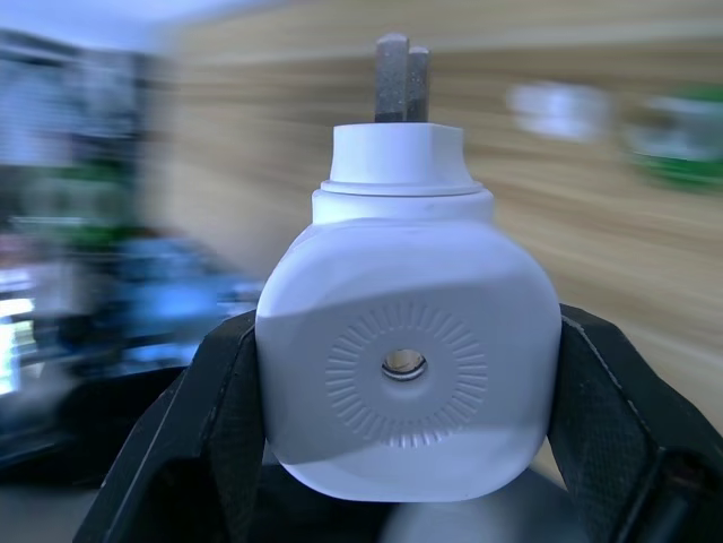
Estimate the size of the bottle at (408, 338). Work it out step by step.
Actual span ≈ 7.2 cm
Edges: (408, 122), (408, 501)
Span in the image = 501 - 122 = 379 px
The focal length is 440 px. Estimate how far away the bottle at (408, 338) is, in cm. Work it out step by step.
Distance from the camera = focal length * actual span / span in the image = 440 * 7.2 / 379 = 8.4 cm
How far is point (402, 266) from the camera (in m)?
0.07
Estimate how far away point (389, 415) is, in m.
0.08
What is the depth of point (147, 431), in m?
0.06
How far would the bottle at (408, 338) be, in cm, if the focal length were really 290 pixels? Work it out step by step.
Distance from the camera = focal length * actual span / span in the image = 290 * 7.2 / 379 = 5.5 cm
